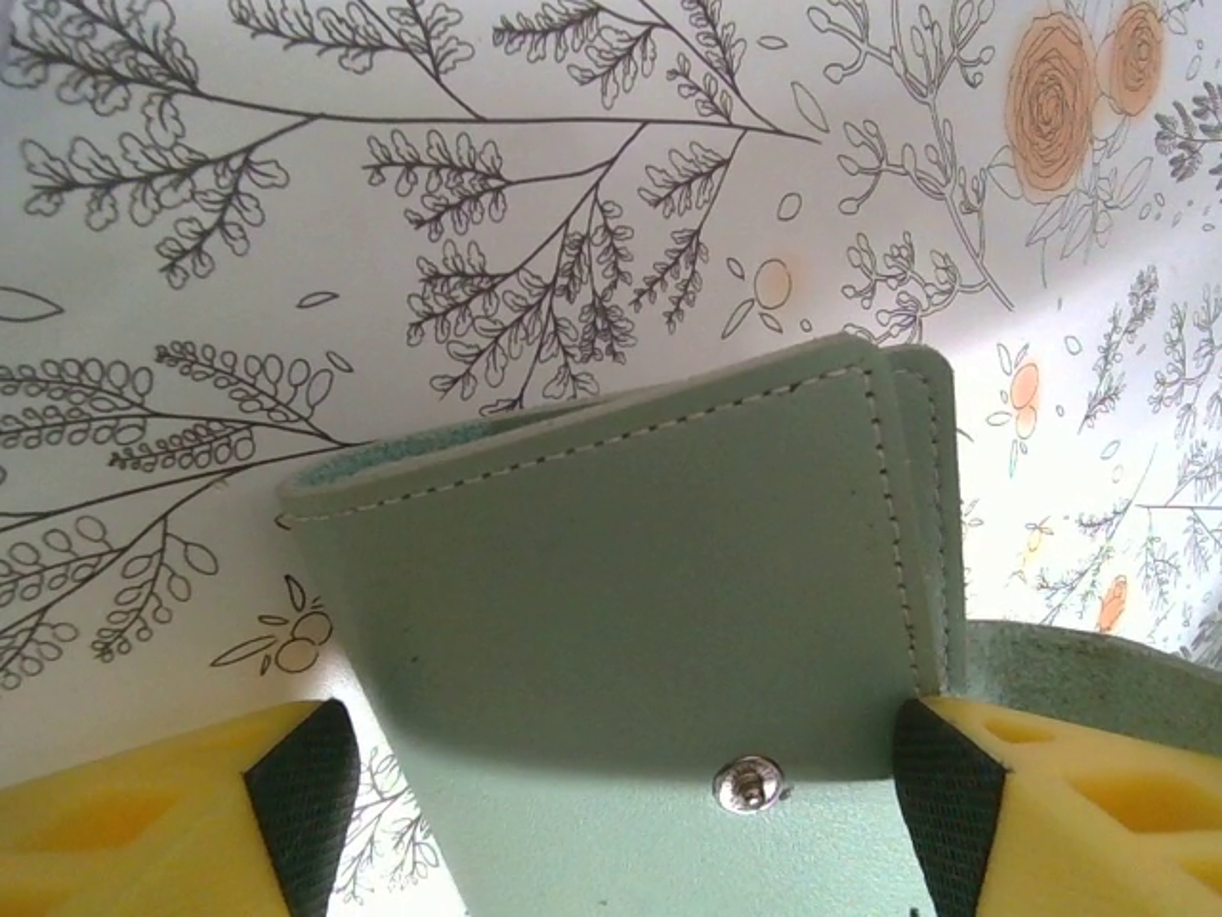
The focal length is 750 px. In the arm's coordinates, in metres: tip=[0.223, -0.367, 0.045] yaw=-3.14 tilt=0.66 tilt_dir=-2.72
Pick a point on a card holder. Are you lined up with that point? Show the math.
Card holder: at (631, 574)
Going straight down, the gripper lands at: (631, 732)
Error right in the picture ≈ -0.002 m
Error up in the picture ≈ 0.023 m
Picture right, in the arm's axes = (cos(yaw), sin(yaw)) = (cos(-3.14), sin(-3.14)) = (-1.000, -0.002)
Picture up, in the arm's axes = (-sin(yaw), cos(yaw)) = (0.002, -1.000)
Move = error right × picture right + error up × picture up = -0.002 × (-1.000, -0.002) + 0.023 × (0.002, -1.000) = (0.002, -0.023) m
Goal = tip + move = (0.223, -0.367) + (0.002, -0.023) = (0.225, -0.390) m
Length of the move = √(0.002² + (-0.023)²) = 0.023 m
Lined up (within 0.02 m)? 0.023 ≥ 0.02, so no
